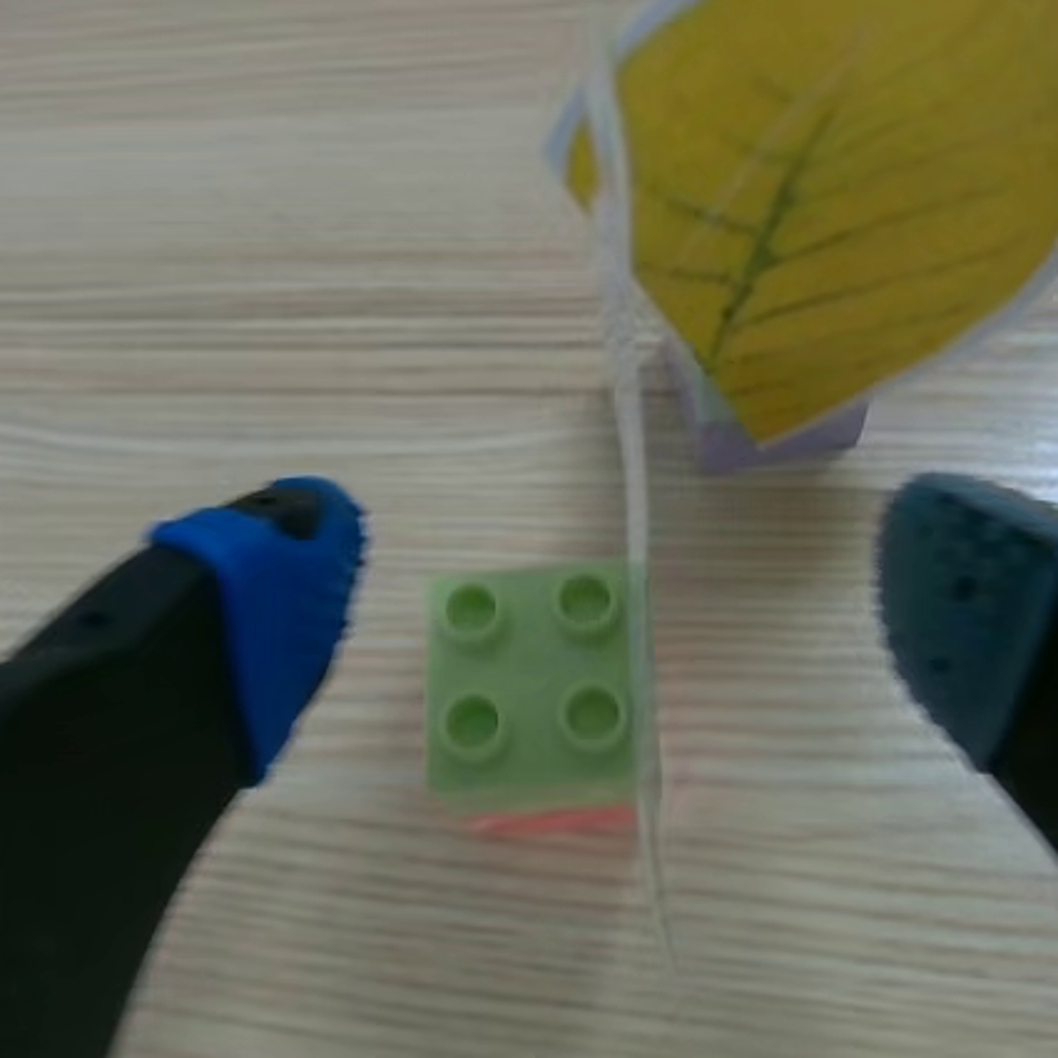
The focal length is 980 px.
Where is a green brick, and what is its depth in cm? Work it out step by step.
Position in the image: (526, 685)
Edges: (524, 570), (532, 809)
Span in pixels = √((532 - 524)² + (809 - 570)²) = 239 px
Real span ≈ 3.2 cm
Distance from the camera = focal length · real span / span in pixels = 980 · 3.2 / 239 = 13.1 cm
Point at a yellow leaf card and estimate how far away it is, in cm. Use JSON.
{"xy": [870, 113], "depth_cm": 11.5}
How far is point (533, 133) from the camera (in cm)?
24.1
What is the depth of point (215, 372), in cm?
22.1
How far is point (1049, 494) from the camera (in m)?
0.177
